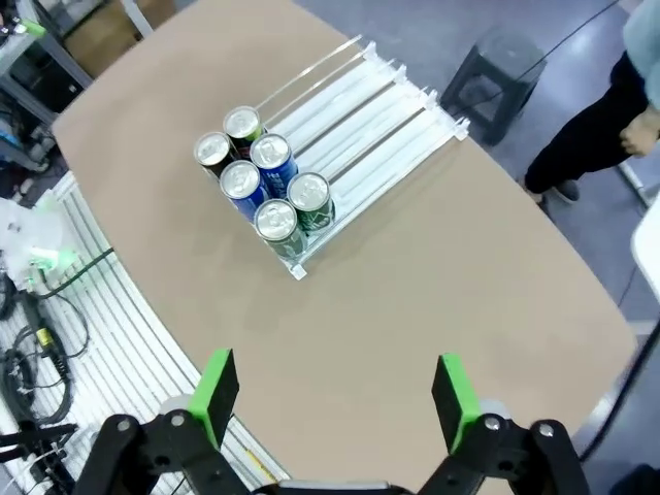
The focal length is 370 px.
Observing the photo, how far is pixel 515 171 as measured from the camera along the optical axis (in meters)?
1.518

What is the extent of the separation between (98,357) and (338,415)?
1.818 feet

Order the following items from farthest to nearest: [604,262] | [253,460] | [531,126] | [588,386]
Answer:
[531,126] > [604,262] > [253,460] > [588,386]

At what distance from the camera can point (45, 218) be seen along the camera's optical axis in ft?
2.249

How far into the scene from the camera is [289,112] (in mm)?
618

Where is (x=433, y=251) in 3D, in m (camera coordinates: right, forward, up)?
(0.163, 0.559, 0.007)

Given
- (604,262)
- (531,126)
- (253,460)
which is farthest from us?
(531,126)

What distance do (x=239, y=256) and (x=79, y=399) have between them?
0.558 m

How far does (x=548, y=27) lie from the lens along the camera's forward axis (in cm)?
165.6

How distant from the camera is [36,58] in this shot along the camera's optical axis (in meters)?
1.446

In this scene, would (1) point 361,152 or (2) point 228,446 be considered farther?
(2) point 228,446

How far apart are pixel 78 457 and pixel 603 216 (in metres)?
2.223

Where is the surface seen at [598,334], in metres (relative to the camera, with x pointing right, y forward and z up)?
(0.472, 0.516, -0.138)

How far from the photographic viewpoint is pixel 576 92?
158.0 centimetres

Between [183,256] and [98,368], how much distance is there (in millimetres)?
384

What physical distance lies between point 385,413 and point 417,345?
0.113 meters

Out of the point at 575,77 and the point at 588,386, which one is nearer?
the point at 588,386

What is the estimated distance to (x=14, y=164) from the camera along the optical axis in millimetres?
1618

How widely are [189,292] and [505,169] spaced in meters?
1.473

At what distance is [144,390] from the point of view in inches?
26.61

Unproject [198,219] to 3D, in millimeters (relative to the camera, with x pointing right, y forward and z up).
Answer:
(-217, 593, 61)

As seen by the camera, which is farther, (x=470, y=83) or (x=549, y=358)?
(x=470, y=83)

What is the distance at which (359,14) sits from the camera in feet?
5.546
